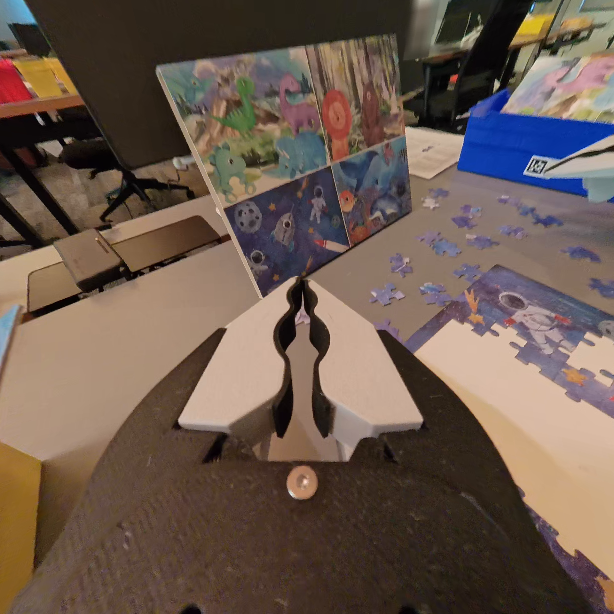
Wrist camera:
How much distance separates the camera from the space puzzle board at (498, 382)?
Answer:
Around 22.8 centimeters.
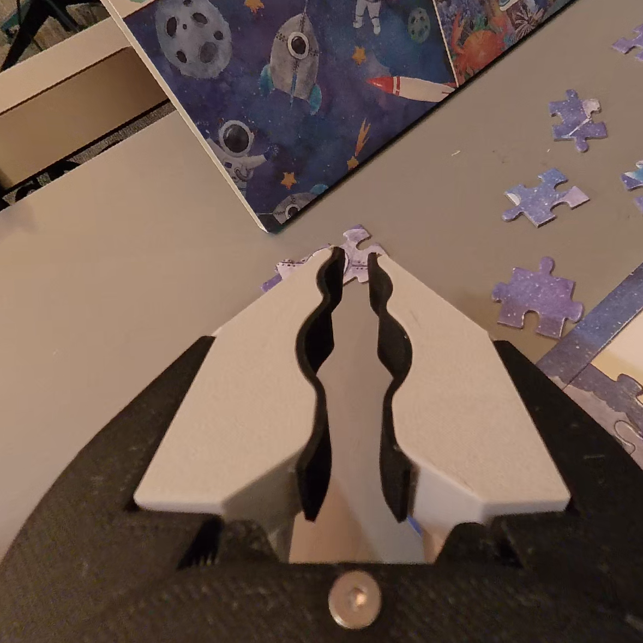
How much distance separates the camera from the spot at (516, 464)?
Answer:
Around 6.8 centimeters.
